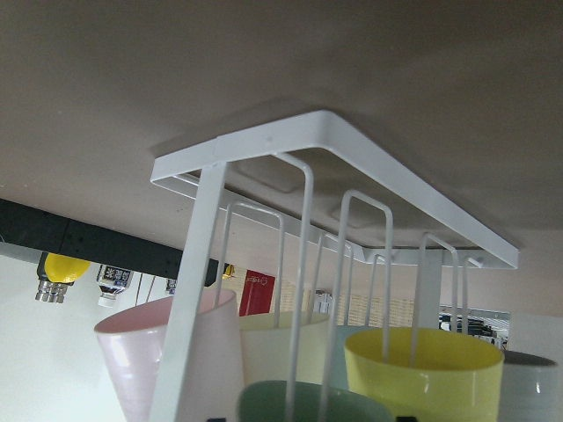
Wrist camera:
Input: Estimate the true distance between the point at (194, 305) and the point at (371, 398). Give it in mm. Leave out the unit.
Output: 91
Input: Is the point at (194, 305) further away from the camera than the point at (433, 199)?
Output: Nope.
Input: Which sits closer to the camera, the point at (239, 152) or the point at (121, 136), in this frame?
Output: point at (239, 152)
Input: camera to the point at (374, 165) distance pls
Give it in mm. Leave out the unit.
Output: 167
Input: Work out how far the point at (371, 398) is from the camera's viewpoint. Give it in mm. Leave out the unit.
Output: 186
